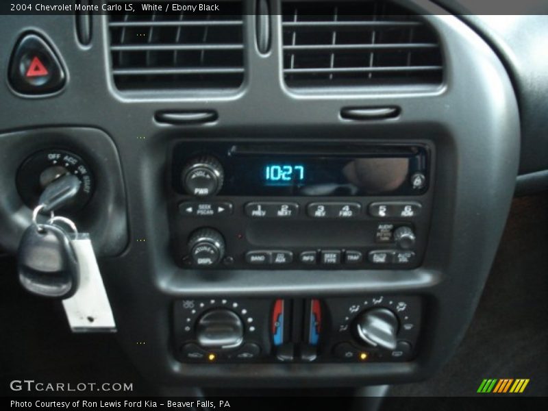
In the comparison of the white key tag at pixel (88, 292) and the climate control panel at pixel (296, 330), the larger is the climate control panel.
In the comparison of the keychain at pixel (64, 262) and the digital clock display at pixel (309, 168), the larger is the digital clock display.
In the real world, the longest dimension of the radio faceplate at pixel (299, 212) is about 189 mm.
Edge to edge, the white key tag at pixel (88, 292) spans 32 mm.
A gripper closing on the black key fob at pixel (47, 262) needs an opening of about 41 mm.
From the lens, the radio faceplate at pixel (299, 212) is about 747 mm away.
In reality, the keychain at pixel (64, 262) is 55 mm wide.
